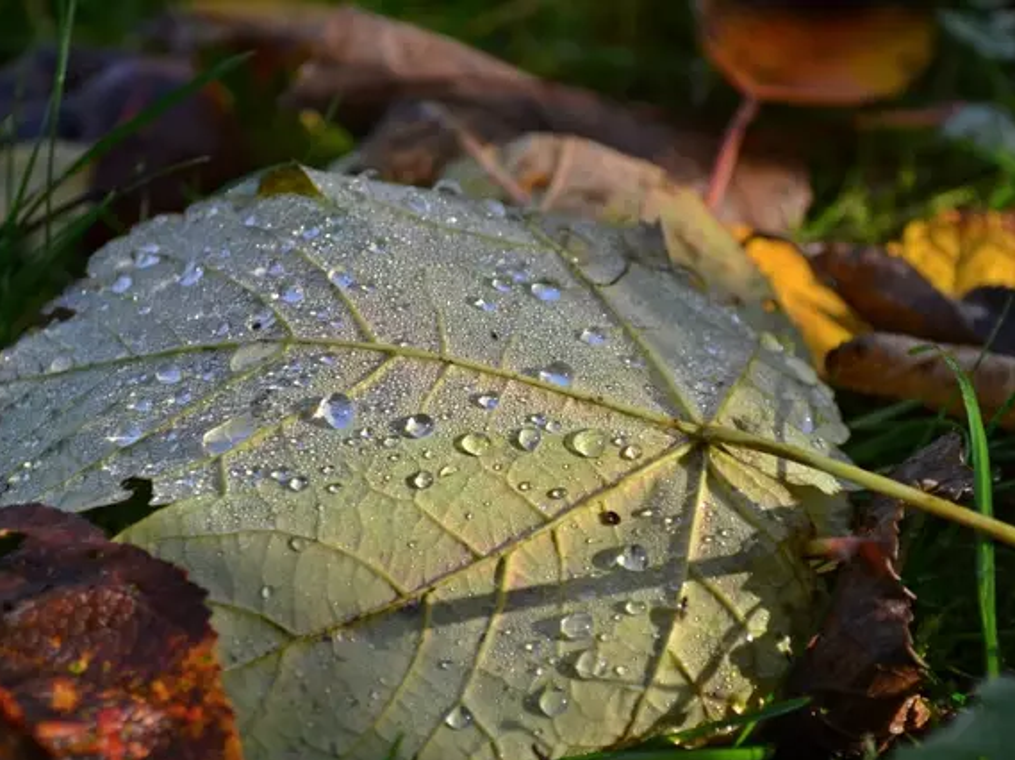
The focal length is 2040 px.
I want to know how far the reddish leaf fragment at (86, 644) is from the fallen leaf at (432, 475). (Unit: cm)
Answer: Around 4.5 centimeters, point to point.
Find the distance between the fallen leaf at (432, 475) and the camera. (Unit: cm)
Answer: Approximately 23.5 centimeters.
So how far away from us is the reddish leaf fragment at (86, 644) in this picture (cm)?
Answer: 21.5 centimeters.
